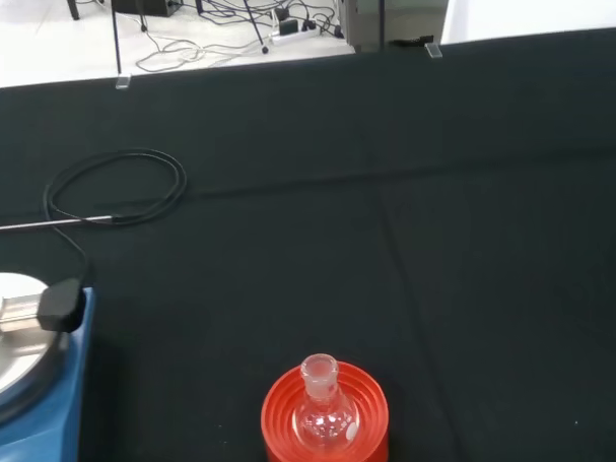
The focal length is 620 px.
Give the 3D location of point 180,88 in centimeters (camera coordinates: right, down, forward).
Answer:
(-19.4, -21.6, 95.0)

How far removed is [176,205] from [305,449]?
37.6 centimetres

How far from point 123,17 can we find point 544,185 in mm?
2623

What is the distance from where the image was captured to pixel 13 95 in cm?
95.8

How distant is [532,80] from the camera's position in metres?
0.912

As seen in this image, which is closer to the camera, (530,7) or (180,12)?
(530,7)

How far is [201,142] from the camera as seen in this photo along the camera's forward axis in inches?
32.86

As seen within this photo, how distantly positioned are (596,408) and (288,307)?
0.919 feet

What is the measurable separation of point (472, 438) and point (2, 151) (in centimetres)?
69.6

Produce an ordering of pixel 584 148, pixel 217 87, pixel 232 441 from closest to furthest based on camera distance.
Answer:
pixel 232 441 → pixel 584 148 → pixel 217 87

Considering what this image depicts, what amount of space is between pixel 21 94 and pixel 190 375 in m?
0.624

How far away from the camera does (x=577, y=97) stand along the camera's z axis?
868mm

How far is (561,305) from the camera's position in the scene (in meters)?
0.587

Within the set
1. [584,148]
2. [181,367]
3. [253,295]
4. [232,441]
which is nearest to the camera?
[232,441]

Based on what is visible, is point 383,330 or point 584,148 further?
point 584,148

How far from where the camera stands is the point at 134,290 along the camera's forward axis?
2.077ft

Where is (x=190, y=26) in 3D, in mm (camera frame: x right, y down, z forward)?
(-523, -910, 2791)

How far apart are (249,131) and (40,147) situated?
28.0 cm

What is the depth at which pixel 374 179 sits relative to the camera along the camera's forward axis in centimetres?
75.4

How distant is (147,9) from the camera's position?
2858 mm

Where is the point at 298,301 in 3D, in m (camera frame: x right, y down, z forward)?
(-0.009, 0.069, 0.610)

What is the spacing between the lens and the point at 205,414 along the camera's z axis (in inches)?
20.45
